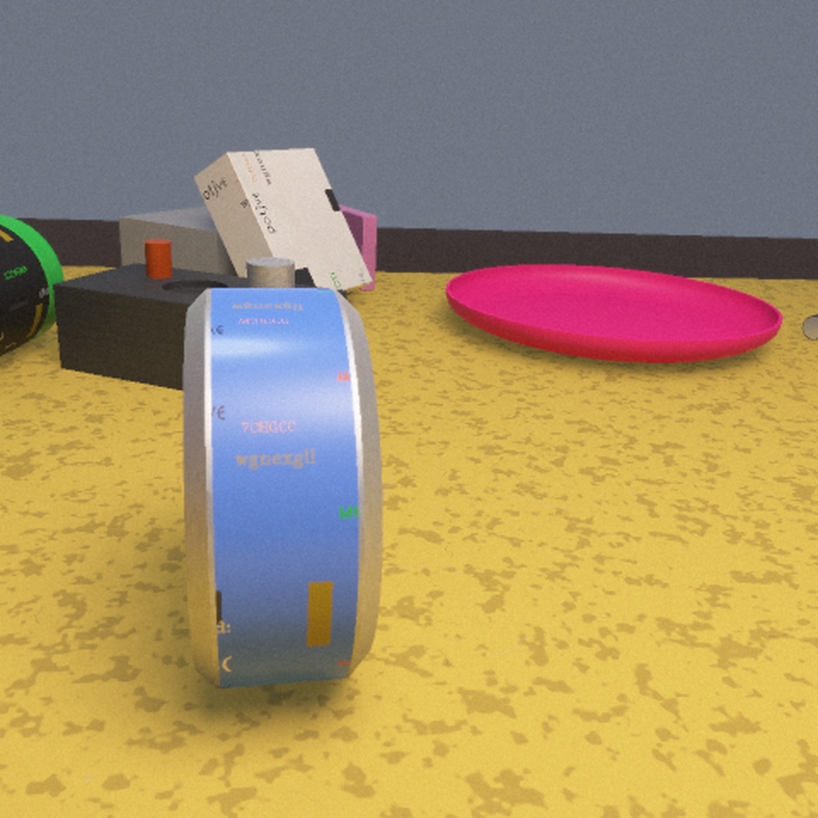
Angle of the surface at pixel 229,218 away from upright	0°
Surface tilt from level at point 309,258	59°
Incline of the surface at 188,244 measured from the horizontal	90°
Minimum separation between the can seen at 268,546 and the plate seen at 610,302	8.2 inches
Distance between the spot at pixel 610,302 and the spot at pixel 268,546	17.2 inches
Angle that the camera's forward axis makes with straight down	70°
